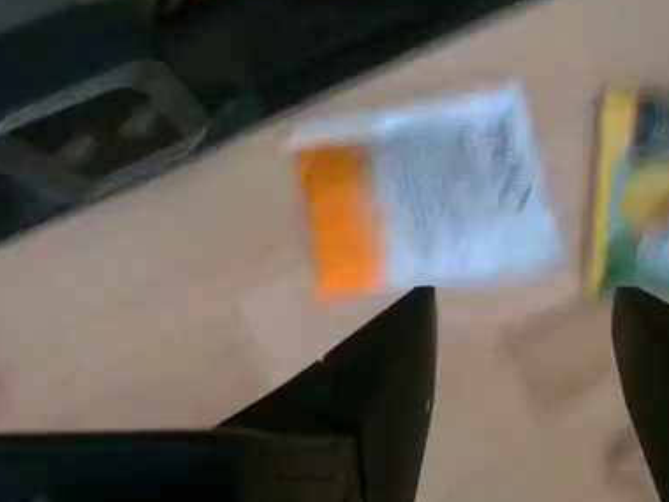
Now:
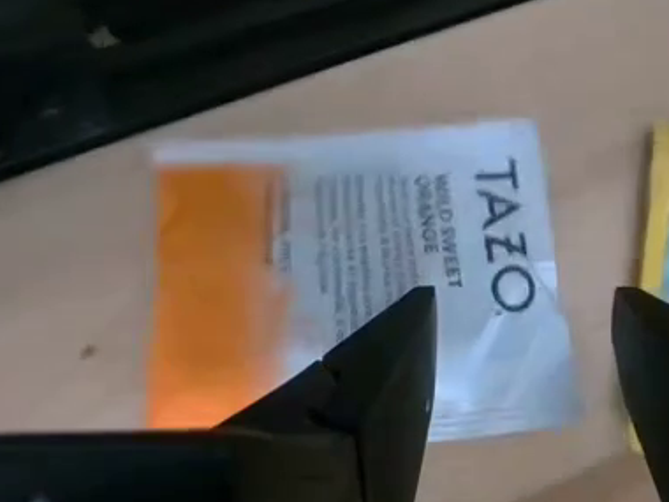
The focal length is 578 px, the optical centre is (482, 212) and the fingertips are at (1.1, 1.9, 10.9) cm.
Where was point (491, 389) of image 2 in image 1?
[502, 259]
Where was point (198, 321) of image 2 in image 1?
[332, 234]
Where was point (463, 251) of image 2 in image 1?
[480, 179]
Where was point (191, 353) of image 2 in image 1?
[331, 253]
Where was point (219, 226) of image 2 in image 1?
[335, 177]
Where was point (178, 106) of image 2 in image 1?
[301, 93]
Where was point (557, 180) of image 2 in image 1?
[540, 125]
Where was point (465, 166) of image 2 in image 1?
[478, 125]
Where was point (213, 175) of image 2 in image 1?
[327, 145]
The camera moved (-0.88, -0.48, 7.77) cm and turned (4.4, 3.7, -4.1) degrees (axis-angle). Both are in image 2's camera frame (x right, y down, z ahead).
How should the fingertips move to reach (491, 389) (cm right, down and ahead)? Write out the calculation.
In image 1: (502, 259)
Lens distortion: small
Corrected for the turn = (502, 259) rotated by (-4.4, -3.7, 4.1) degrees = (460, 304)
Disparity in y = 304 − 389 = -85 px
Pixels from centre = 304 − 212 = 92 px
Depth = (focal length × move down − pixels from centre × move ahead) / disparity = (578 × (-0.48) − 92 × 7.77) / (-85) = (-277.44 − 714.84) / (-85) = -992.28 / (-85) = 11.7 cm
Right of the camera = (x − centre x) × depth / focal length = (491 − 482) × 11.7 / 578 = 0.2 cm
Down from the camera = (y − centre y) × depth / focal length = (389 − 212) × 11.7 / 578 = 3.6 cm
From the fingertips = (right, down, depth) − fingertips = (0.2, 3.6, 11.7) − (1.1, 1.9, 10.9) = (-0.9, 1.7, 0.8) cm
If I closed now, would that point be between the fingertips? no
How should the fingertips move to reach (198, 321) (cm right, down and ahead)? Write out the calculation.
In image 1: (332, 234)
Lens distortion: small
Corrected for the turn = (332, 234) rotated by (-4.4, -3.7, 4.1) degrees = (288, 267)
Disparity in x = 288 − 198 = 90 px
Pixels from centre = 288 − 482 = -194 px
Depth = (focal length × move right − pixels from centre × move ahead) / disparity = (578 × (-0.88) − (-194) × 7.77) / 90 = (-508.64 − (-1507.38)) / 90 = 998.74 / 90 = 11.1 cm
Right of the camera = (x − centre x) × depth / focal length = (198 − 482) × 11.1 / 578 = -5.5 cm
Down from the camera = (y − centre y) × depth / focal length = (321 − 212) × 11.1 / 578 = 2.1 cm
From the fingertips = (right, down, depth) − fingertips = (-5.5, 2.1, 11.1) − (1.1, 1.9, 10.9) = (-6.6, 0.2, 0.2) cm
If I closed now, would that point be between the fingertips? no
